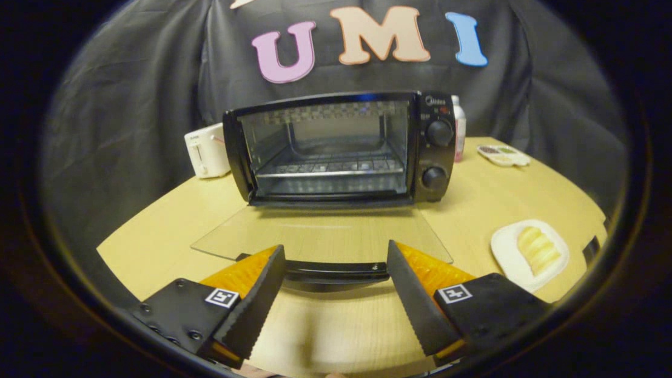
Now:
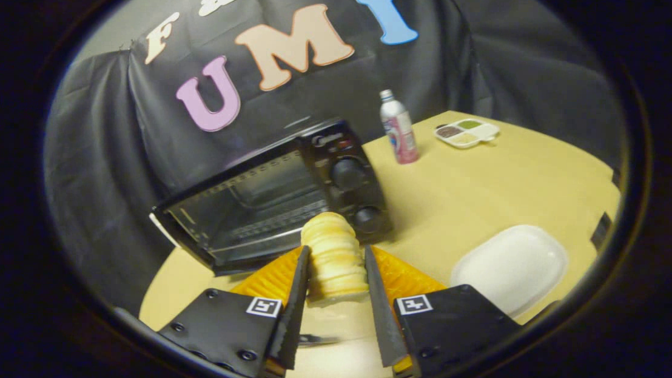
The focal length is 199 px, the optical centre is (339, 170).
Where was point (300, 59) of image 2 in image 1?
[382, 48]
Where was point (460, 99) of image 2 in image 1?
[502, 131]
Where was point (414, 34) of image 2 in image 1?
[484, 61]
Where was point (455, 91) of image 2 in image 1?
[500, 123]
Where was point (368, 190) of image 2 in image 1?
[446, 154]
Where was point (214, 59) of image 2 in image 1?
[303, 22]
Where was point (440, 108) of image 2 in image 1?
[483, 133]
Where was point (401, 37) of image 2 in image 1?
[473, 60]
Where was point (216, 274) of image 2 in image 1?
[251, 203]
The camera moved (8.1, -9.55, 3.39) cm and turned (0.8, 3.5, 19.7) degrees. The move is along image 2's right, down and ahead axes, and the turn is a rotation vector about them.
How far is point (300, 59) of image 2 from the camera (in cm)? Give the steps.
Match in image 1: (382, 48)
Lens distortion: too large to triangulate
Depth by eye ≈ 56.2 cm
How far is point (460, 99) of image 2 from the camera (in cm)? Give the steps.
Match in image 1: (502, 131)
Lens distortion: too large to triangulate
Depth by eye ≈ 66.5 cm
